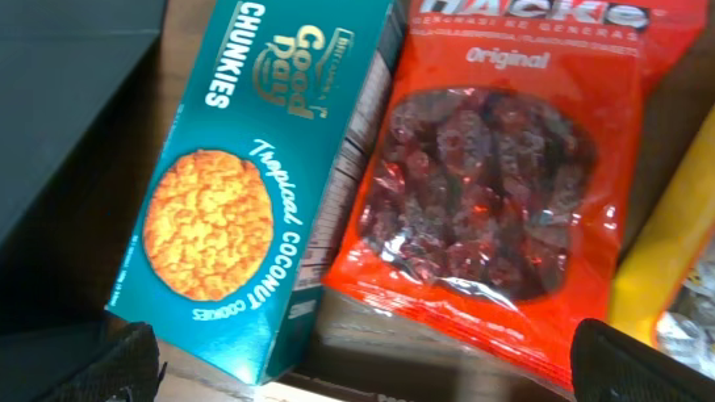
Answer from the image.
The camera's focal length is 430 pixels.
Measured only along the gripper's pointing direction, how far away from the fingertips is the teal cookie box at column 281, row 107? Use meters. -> 0.098 m.
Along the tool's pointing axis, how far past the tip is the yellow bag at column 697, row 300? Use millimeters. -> 39 mm.
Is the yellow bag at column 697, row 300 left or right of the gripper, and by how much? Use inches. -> 4.3 in right.
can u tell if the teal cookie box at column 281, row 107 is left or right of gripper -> Left.
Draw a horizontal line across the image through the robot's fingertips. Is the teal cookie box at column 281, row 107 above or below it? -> Above.
